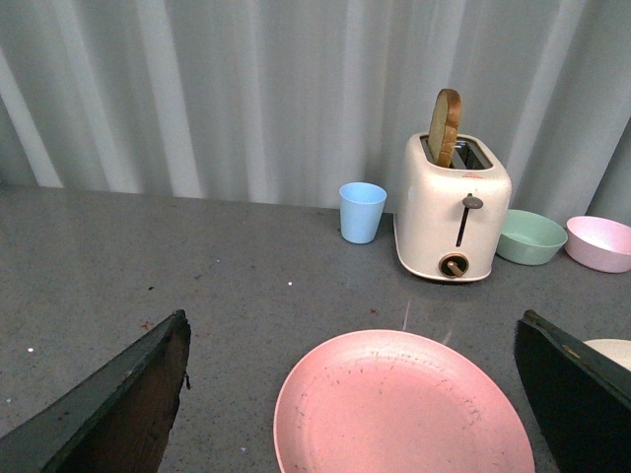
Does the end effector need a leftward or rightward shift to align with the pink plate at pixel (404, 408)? right
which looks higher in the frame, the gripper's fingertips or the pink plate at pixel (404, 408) the gripper's fingertips
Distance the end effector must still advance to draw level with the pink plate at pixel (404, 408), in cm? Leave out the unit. 18.4
